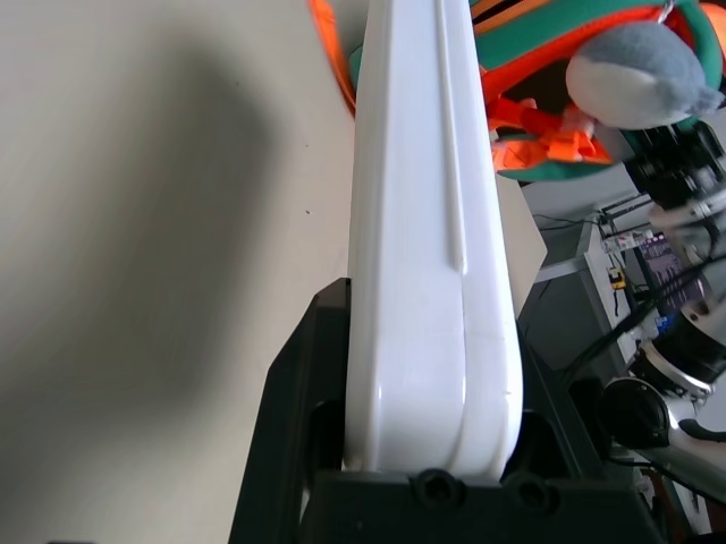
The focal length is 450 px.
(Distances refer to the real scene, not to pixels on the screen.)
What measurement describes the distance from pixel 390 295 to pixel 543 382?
35 mm

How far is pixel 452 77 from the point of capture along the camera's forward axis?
0.377ft

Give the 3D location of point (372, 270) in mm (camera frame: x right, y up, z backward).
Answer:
(2, 1, -88)

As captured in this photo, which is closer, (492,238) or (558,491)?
(558,491)

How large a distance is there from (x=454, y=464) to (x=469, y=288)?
0.104 ft

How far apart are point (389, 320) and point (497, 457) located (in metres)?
0.030

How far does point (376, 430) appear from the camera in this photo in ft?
0.250

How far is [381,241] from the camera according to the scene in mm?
90

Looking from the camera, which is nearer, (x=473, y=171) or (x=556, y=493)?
(x=556, y=493)

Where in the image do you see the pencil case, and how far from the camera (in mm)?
(420, 261), 89 mm

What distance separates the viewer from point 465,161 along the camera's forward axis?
10.2 cm

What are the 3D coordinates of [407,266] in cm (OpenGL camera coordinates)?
(0.9, 0.1, -8.8)

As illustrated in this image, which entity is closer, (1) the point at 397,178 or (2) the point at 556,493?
(2) the point at 556,493

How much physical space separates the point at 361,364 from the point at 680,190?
0.390 metres

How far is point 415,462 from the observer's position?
7.7 cm

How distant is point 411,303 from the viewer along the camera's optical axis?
0.277 ft

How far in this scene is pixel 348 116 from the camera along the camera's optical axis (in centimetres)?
37.4

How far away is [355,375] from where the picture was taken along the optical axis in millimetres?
81
